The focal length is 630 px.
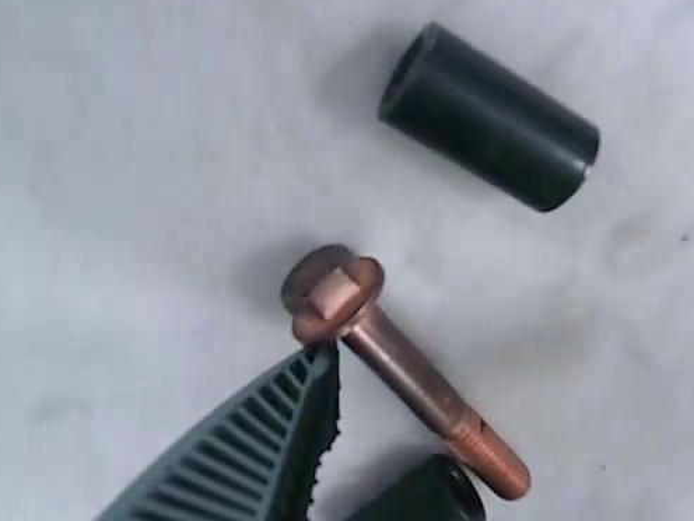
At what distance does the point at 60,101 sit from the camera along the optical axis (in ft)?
0.398

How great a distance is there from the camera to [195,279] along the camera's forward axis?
0.442 feet

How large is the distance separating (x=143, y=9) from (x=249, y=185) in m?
0.037

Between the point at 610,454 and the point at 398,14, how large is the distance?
0.111 m

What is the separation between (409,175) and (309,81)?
0.027m

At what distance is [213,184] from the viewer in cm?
12.7

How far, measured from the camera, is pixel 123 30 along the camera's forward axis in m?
0.117

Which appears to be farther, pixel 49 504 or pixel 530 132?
pixel 49 504

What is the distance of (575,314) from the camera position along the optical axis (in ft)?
0.446

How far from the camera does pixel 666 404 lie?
0.144m

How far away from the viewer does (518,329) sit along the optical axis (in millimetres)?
138

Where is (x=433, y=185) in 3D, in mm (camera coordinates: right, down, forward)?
(18, -15, 128)

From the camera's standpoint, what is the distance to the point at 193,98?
0.122 m

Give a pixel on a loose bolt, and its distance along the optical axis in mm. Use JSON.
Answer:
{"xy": [396, 370], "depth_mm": 130}

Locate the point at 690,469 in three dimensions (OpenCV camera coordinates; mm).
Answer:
(83, 51, 150)

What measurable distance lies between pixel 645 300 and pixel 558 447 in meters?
0.041
